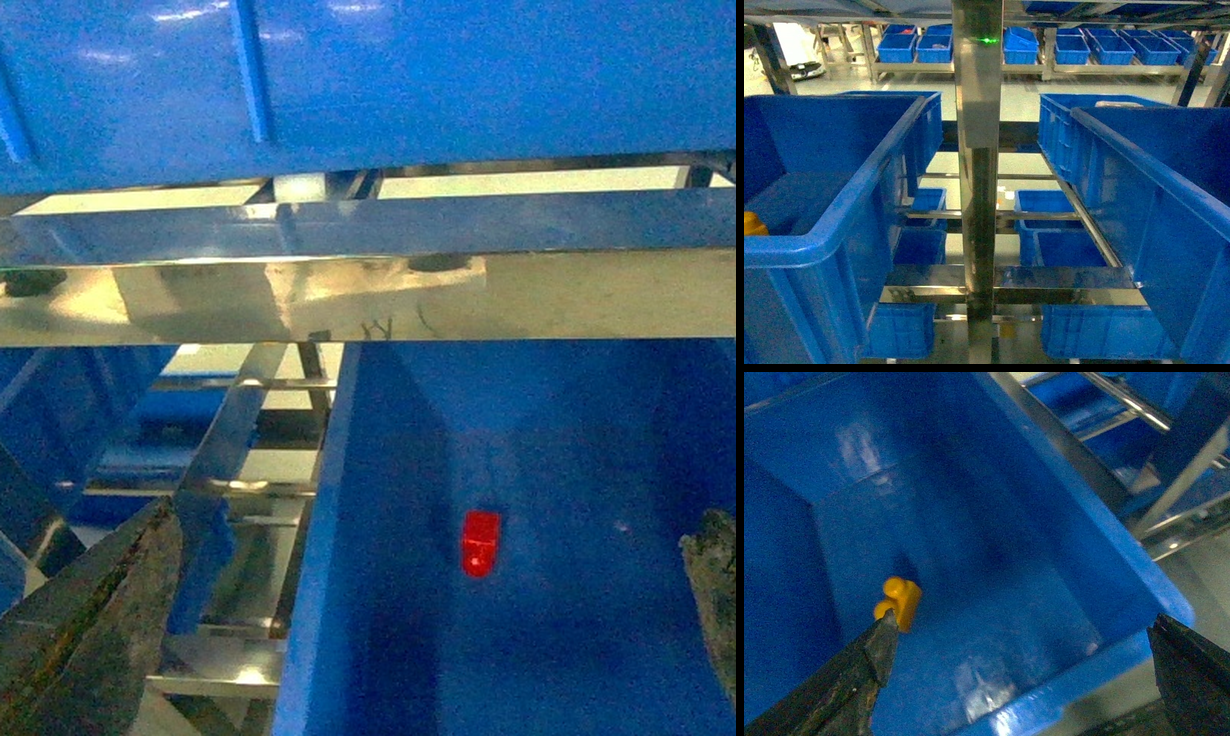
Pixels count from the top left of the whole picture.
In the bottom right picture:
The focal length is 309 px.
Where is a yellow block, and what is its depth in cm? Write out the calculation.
Position in the image: (900, 602)
Edges: (884, 597), (916, 610)
Span in pixels = sqrt((916 - 884)^2 + (610 - 597)^2) = 35 px
True span ≈ 4.4 cm
Depth = focal length * true span / span in pixels = 309 * 4.4 / 35 = 38.8 cm
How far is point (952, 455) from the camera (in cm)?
54.1
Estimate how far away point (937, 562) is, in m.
0.46
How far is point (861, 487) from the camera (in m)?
0.54
